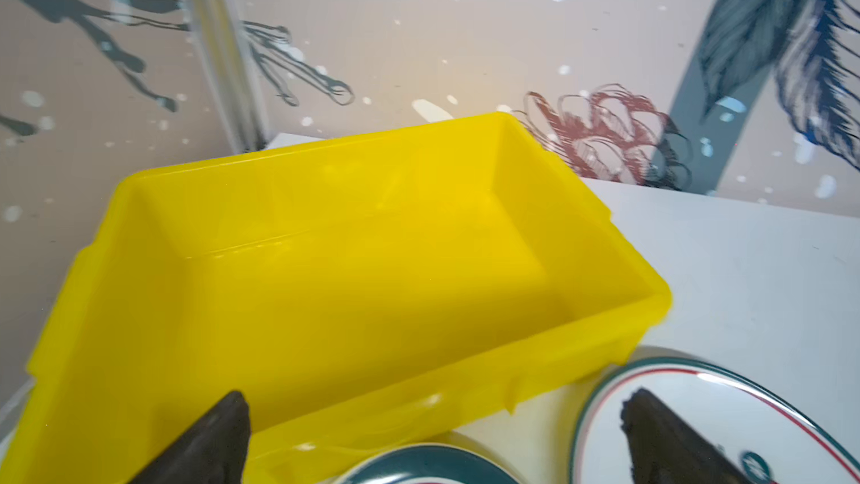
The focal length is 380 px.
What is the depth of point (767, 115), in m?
0.43
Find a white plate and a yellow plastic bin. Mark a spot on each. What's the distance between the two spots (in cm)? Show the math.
White plate: pixel (772, 442), depth: about 27.6 cm
Yellow plastic bin: pixel (397, 279), depth: about 35.7 cm
Offset in the image plane: about 29.4 cm
Depth offset = 35.7 - 27.6 = 8.1 cm
Straight-line distance = sqrt(offset in the image plane^2 + depth offset^2) = sqrt(29.4^2 + 8.1^2) = 30.5 cm
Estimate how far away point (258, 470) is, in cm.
18.4
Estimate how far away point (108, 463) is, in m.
0.22
